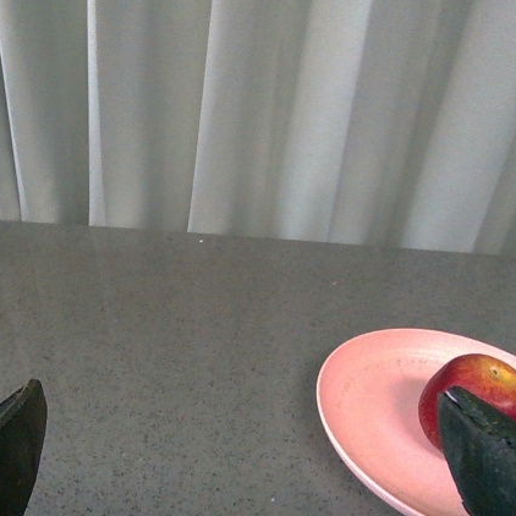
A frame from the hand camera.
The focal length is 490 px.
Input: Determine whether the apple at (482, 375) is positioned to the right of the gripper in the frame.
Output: Yes
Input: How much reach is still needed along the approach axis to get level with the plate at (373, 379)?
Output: 28.4 cm
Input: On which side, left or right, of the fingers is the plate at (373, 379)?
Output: Right
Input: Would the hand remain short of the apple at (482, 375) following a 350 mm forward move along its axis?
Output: No
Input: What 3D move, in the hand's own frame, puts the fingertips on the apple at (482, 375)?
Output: Right 20.8 cm; down 16.2 cm; forward 20.6 cm
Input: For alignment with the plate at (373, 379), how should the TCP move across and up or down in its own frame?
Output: Right 16.4 cm; down 22.9 cm
